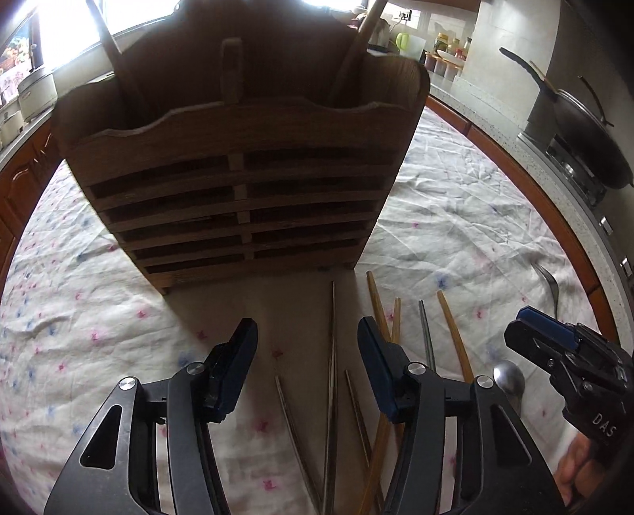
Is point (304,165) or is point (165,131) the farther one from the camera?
point (304,165)
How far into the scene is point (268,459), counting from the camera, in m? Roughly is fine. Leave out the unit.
0.10
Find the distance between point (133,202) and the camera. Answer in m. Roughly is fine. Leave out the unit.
0.08
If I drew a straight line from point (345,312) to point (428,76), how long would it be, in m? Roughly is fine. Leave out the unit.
0.14
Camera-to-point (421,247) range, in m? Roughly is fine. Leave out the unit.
0.19
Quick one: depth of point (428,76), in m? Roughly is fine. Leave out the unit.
0.07
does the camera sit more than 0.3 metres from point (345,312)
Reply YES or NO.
NO
